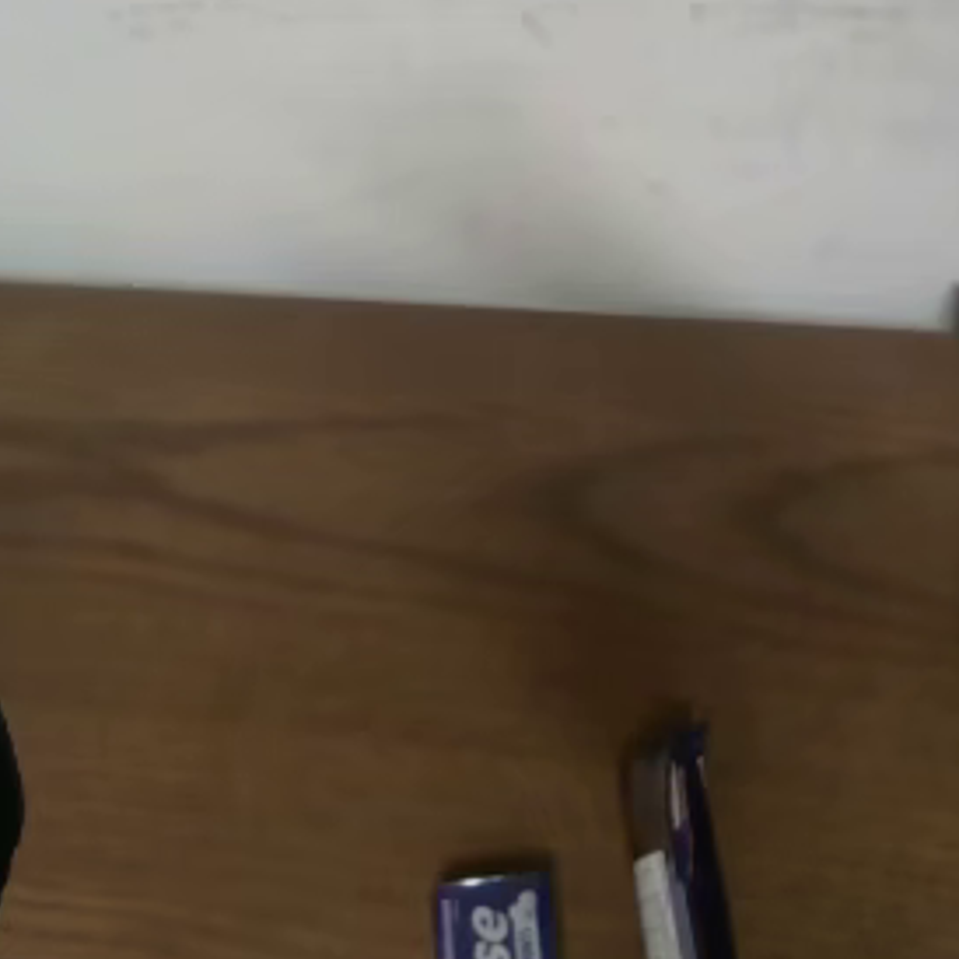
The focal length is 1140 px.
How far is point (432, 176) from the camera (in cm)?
52.6
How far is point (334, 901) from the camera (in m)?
0.389
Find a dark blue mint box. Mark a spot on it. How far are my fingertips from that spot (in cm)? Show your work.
Where the fingertips would meet: at (517, 757), depth ≈ 9.5 cm
Dark blue mint box: at (495, 908), depth ≈ 36.3 cm
Forward = object depth - fingertip depth = 36.3 - 9.5 = 26.8 cm
Right of the fingertips ≈ -1.0 cm
Down from the fingertips ≈ 14.4 cm
Straight-line distance = √(forward² + right² + down²) = √(26.8² + (-1.0)² + 14.4²) = 30.4 cm
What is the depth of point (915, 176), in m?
0.497
